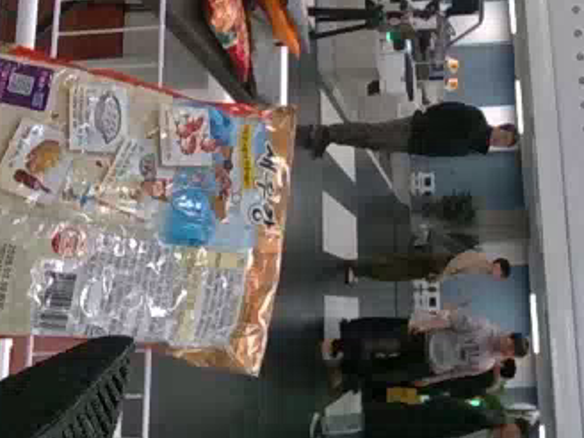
Can you tell if point (31, 390) is closer to the camera than point (161, 301)? Format: JSON -> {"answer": true}
How far from the camera would you say point (273, 132) is? Answer in cm. No need to be exact. Format: JSON -> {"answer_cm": 46}
For this image, determine the depth of point (15, 136). Answer in cm. No need to be exact. Format: JSON -> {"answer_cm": 39}
Camera-to-point (38, 294) range? Answer in cm. No need to be exact. Format: JSON -> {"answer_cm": 39}
What's the depth of point (189, 102) in this frame? Answer in cm. No need to be exact. Format: JSON -> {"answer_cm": 43}
Need depth of point (239, 43) from the camera. Answer in cm. No need to be exact. Format: JSON -> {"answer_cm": 140}
